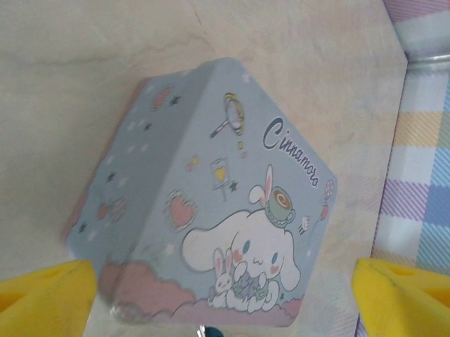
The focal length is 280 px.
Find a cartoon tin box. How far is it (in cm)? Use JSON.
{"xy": [199, 220], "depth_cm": 13.1}
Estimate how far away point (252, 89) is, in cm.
14.6
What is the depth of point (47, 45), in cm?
14.2
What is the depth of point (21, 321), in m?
0.061
